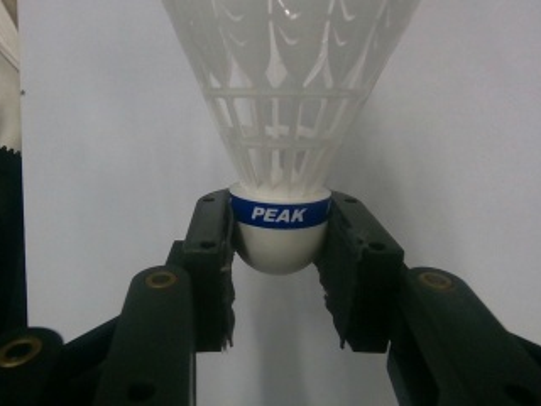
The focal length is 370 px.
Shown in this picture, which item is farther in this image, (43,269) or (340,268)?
(43,269)

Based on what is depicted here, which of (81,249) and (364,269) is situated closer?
(364,269)

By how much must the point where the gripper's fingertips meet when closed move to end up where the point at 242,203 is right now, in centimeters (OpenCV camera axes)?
(-0.5, -0.6, -3.7)

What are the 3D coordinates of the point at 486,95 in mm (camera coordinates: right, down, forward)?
(108, -54, 193)

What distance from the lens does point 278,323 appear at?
162mm

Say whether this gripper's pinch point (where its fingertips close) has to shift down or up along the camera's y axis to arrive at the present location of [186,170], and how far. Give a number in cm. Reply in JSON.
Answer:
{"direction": "up", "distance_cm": 2.2}

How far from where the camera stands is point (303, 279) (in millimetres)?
166

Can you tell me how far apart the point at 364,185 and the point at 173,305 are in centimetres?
13.4

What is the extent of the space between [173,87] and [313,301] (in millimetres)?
120

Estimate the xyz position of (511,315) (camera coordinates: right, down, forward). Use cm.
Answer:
(10.9, 5.1, 17.6)

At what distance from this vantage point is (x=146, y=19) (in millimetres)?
177

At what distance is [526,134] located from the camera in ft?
0.632

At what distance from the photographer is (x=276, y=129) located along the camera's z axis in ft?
0.215

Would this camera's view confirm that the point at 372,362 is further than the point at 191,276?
Yes

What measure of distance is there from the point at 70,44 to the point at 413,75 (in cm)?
17.1

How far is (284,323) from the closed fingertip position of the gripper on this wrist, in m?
0.068

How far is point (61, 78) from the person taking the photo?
0.168 m

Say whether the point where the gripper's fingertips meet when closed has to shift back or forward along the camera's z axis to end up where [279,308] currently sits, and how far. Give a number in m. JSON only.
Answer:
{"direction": "forward", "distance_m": 0.050}

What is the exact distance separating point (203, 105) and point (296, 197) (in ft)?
0.377

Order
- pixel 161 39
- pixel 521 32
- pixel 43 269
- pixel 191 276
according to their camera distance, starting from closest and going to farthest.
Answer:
pixel 191 276
pixel 43 269
pixel 161 39
pixel 521 32

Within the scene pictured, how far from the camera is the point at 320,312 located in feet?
0.541

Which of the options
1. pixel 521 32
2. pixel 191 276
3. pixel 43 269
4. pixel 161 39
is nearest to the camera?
pixel 191 276

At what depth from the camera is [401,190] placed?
0.588 feet

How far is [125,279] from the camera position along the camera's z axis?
0.513 feet

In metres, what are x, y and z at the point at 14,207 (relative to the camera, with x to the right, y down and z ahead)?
(-0.127, 0.002, 0.171)

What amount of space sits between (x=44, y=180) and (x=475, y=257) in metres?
0.202

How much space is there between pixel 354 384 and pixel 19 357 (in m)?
0.144
